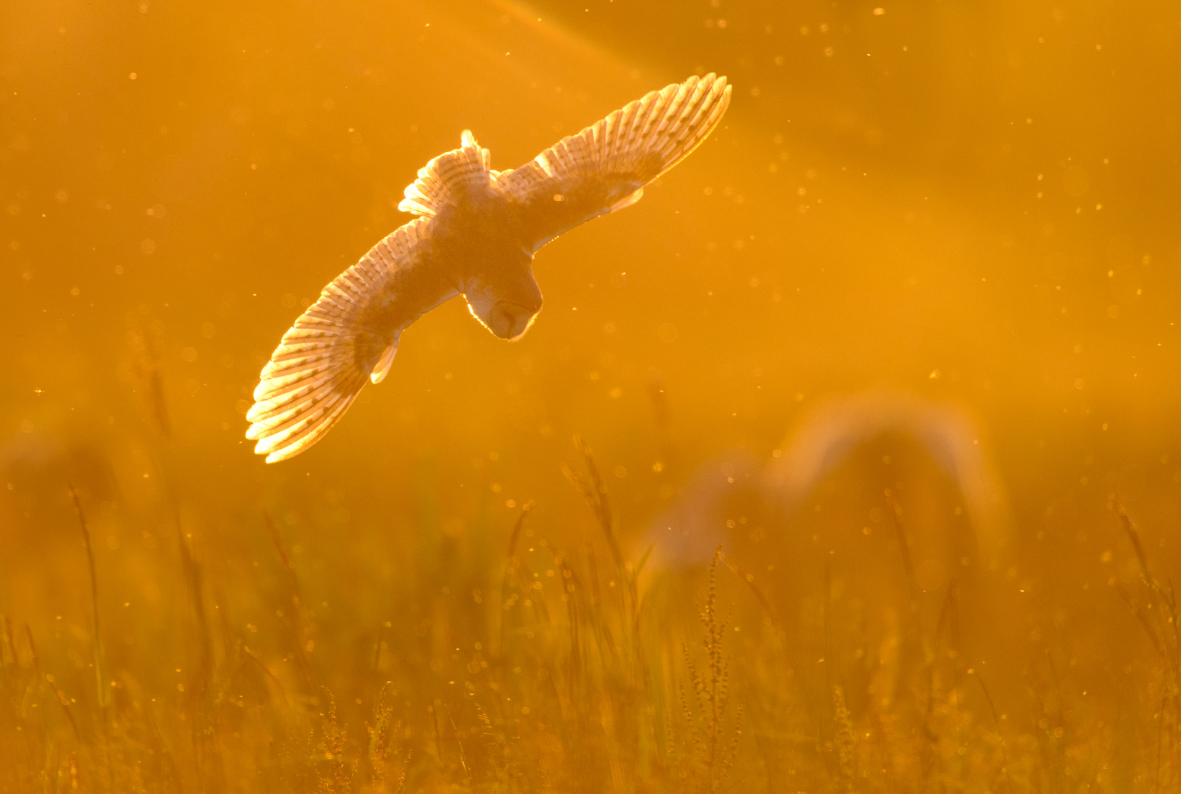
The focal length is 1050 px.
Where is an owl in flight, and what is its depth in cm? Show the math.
Position in the image: (469, 254)
Opposite edges: (246, 417), (721, 77)
Size in pixels = sqrt((721 - 246)**2 + (417 - 77)**2) = 584 px
Real size ~ 84.0 cm
Distance = focal length * real size / size in pixels = 1050 * 84.0 / 584 = 151.0 cm
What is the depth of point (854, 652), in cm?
170.1
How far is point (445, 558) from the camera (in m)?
1.947
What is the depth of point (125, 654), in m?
2.091
